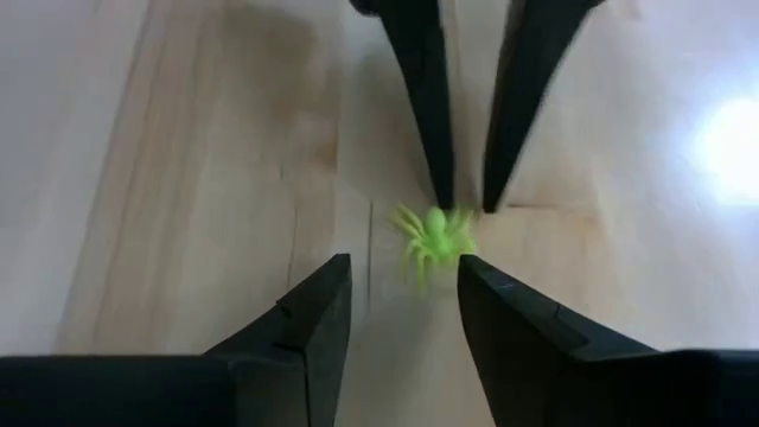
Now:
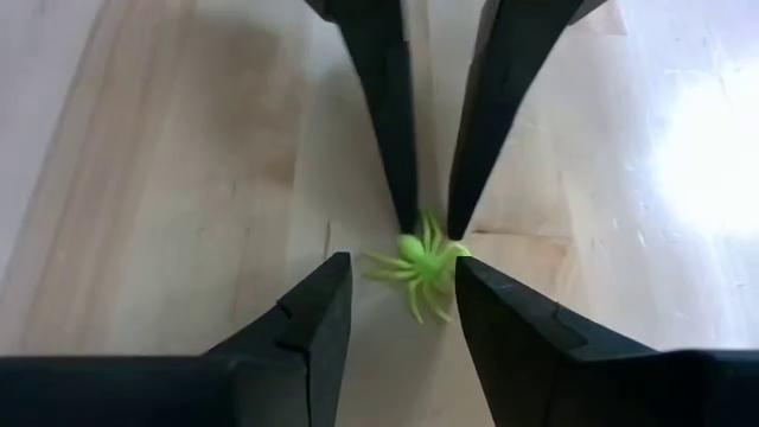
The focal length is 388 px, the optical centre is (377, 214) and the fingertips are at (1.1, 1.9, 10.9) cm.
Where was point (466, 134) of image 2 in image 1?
[498, 114]
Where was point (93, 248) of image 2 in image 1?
[159, 234]
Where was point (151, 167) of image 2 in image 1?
[205, 156]
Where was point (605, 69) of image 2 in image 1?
[627, 53]
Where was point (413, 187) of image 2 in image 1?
[450, 166]
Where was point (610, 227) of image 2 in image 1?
[635, 199]
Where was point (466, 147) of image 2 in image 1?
[498, 127]
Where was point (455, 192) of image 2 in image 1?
[489, 168]
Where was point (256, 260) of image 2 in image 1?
[306, 244]
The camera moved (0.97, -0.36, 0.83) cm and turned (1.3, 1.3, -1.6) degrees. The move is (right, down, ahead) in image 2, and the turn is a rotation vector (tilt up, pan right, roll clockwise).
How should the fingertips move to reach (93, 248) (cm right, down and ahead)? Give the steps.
Same point in image 1: (159, 234)
Lens distortion: small
Corrected for the turn = (159, 234) rotated by (-1.3, -1.3, 1.6) degrees = (146, 237)
Disparity in x = 146 - 93 = 53 px
Pixels from centre = 146 - 377 = -231 px
Depth = (focal length * move right - pixels from centre * move ahead) / disparity = (388 * 0.97 - (-231) * 0.83) / 53 = (376.36 - (-191.73)) / 53 = 568.09 / 53 = 10.7 cm
Right of the camera ~ -8.0 cm
Down from the camera ~ 1.0 cm
Offset = (right, down, depth) - fingertips = (-8.0, 1.0, 10.7) - (1.1, 1.9, 10.9) = (-9.1, -0.9, -0.2) cm
Would the fingertips close on that exact spot? no
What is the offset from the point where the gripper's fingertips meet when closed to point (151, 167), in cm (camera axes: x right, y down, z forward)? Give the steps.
Same point in image 1: (205, 156)
Lens distortion: small
Corrected for the turn = (205, 156) rotated by (-1.3, -1.3, 1.6) degrees = (197, 159)
Disparity in x = 197 - 151 = 46 px
Pixels from centre = 197 - 377 = -180 px
Depth = (focal length * move right - pixels from centre * move ahead) / disparity = (388 * 0.97 - (-180) * 0.83) / 46 = (376.36 - (-149.4)) / 46 = 525.76 / 46 = 11.4 cm
Right of the camera = (x - centre x) * depth / focal length = (151 - 377) * 11.4 / 388 = -6.6 cm
Down from the camera = (y - centre y) * depth / focal length = (167 - 214) * 11.4 / 388 = -1.4 cm
Offset = (right, down, depth) - fingertips = (-6.6, -1.4, 11.4) - (1.1, 1.9, 10.9) = (-7.7, -3.3, 0.5) cm
Would the fingertips close on that exact spot? no
